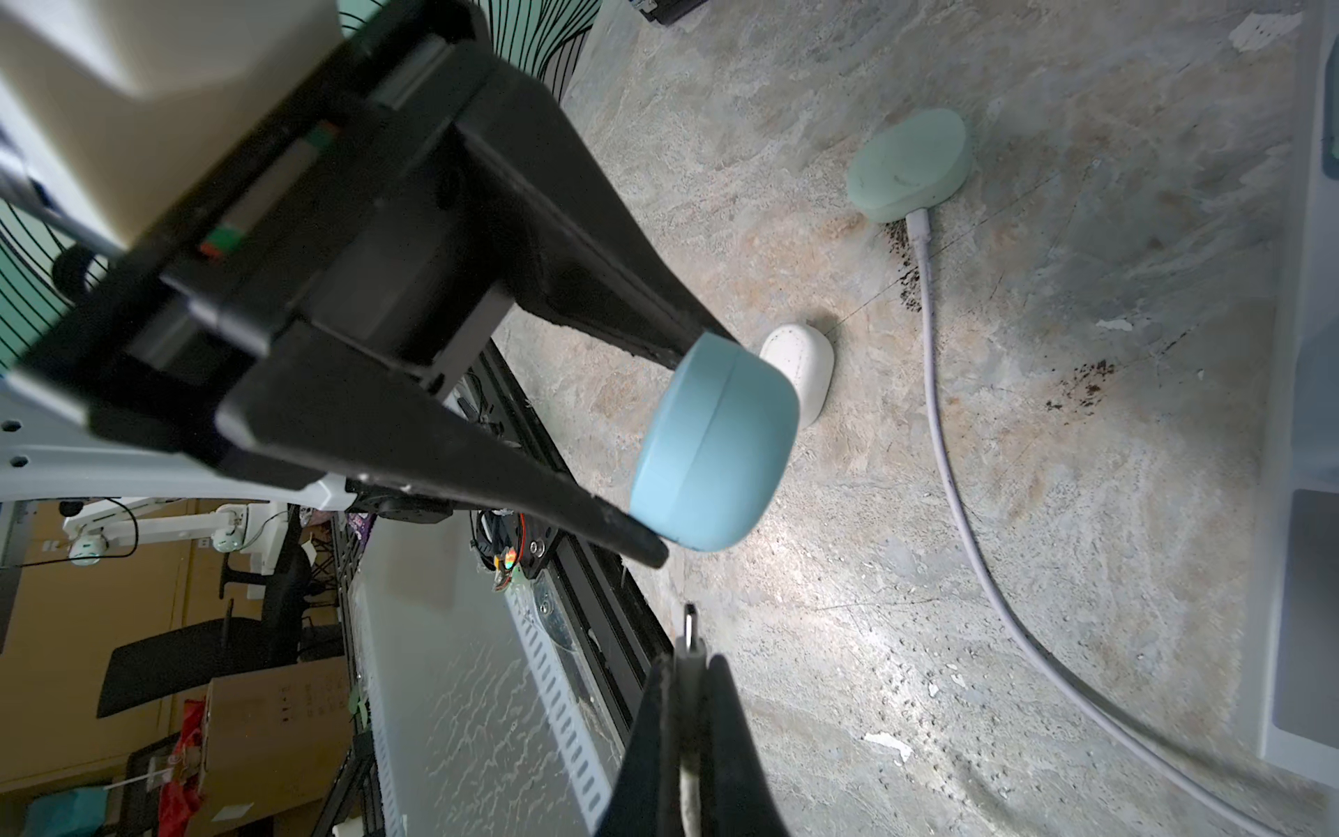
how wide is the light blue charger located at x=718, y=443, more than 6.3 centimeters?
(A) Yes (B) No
(B) No
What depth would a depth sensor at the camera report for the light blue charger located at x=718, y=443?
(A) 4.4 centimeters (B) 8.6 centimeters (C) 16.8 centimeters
(B) 8.6 centimeters
